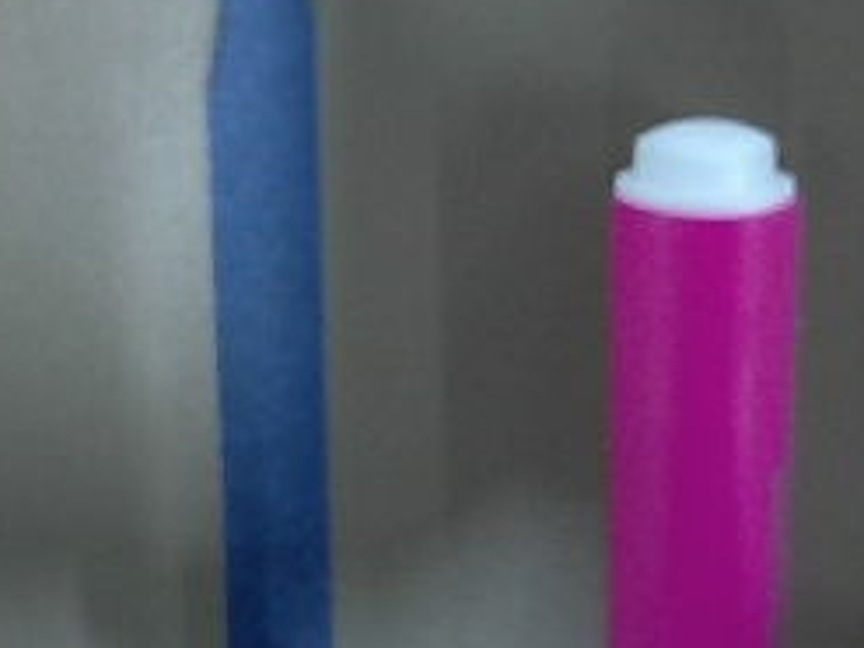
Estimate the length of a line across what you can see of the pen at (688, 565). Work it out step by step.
Actual size ≈ 1.5 cm
Edges: (611, 565), (782, 566)
Apparent size = √((782 - 611)² + (566 - 565)²) = 171 px
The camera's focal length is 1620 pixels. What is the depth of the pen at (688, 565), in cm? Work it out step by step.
Distance from the camera = focal length × actual size / apparent size = 1620 × 1.5 / 171 = 14.2 cm
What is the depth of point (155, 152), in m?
0.146
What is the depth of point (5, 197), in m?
0.146
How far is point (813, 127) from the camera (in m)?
0.144
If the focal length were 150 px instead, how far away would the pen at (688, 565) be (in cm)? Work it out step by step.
Distance from the camera = focal length × actual size / apparent size = 150 × 1.5 / 171 = 1.3 cm
